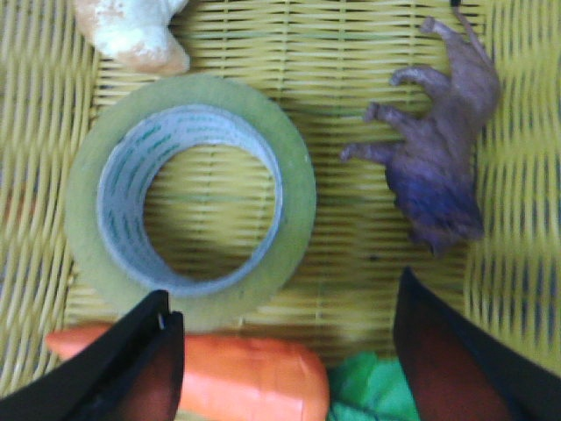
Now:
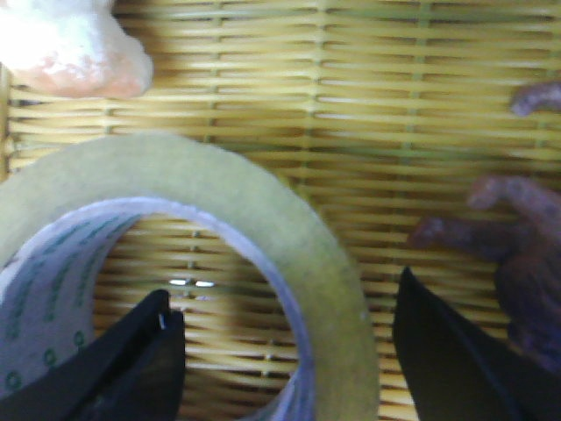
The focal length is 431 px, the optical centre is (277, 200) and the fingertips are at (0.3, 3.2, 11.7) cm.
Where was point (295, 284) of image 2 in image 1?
[272, 144]
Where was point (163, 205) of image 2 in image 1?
[204, 109]
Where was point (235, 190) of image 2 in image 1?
[242, 99]
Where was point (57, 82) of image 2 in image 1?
[140, 61]
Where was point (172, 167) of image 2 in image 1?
[209, 90]
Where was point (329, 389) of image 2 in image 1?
[290, 195]
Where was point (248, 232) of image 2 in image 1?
[248, 119]
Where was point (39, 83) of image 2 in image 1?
[129, 62]
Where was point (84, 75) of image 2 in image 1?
[156, 57]
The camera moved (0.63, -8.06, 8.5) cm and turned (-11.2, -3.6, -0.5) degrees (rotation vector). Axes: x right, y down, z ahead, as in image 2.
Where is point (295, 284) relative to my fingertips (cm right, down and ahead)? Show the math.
In image 1: (272, 144)
Lens distortion: small
With the camera's turn undone = (272, 144) rotated by (11.2, 3.6, 0.5) degrees = (300, 55)
Parallax in y = 55 - 284 = -229 px
Pixels from centre = 55 - 200 = -145 px
Depth = (focal length · move down - pixels from centre · move ahead) / parallax = (431 · (-8.06) - (-145) · 8.5) / (-229) = (-3473.86 - (-1232.5)) / (-229) = -2241.36 / (-229) = 9.8 cm
Right of the camera = (x - centre x) · depth / focal length = (295 - 277) · 9.8 / 431 = 0.4 cm
Down from the camera = (y - centre y) · depth / focal length = (284 - 200) · 9.8 / 431 = 1.9 cm
Offset = (right, down, depth) - fingertips = (0.4, 1.9, 9.8) - (0.3, 3.2, 11.7) = (0.1, -1.3, -1.9) cm
Would closing now pinch that exact spot? no
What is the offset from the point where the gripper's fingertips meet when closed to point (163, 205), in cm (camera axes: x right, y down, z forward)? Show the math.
In image 1: (204, 109)
Lens distortion: small
With the camera's turn undone = (204, 109) rotated by (11.2, 3.6, 0.5) degrees = (229, 17)
Parallax in y = 17 - 205 = -188 px
Pixels from centre = 17 - 200 = -183 px
Depth = (focal length · move down - pixels from centre · move ahead) / parallax = (431 · (-8.06) - (-183) · 8.5) / (-188) = (-3473.86 - (-1555.5)) / (-188) = -1918.36 / (-188) = 10.2 cm
Right of the camera = (x - centre x) · depth / focal length = (163 - 277) · 10.2 / 431 = -2.7 cm
Down from the camera = (y - centre y) · depth / focal length = (205 - 200) · 10.2 / 431 = 0.1 cm
Offset = (right, down, depth) - fingertips = (-2.7, 0.1, 10.2) - (0.3, 3.2, 11.7) = (-3.0, -3.1, -1.5) cm
Would closing now pinch that exact spot? no
